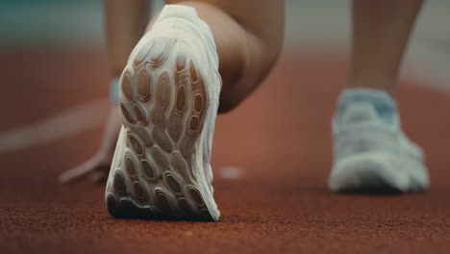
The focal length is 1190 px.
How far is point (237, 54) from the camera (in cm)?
136.7
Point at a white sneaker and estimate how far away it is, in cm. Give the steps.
Pixel: (166, 122)
Opposite edges: (157, 216), (182, 7)
Size in pixels = √((182 − 157)² + (216 − 7)²) = 210 px
Physical size ≈ 22.0 cm
Depth = focal length × physical size ÷ size in pixels = 1190 × 22.0 ÷ 210 = 124.7 cm
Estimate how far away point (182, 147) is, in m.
1.239
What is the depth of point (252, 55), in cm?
143.4
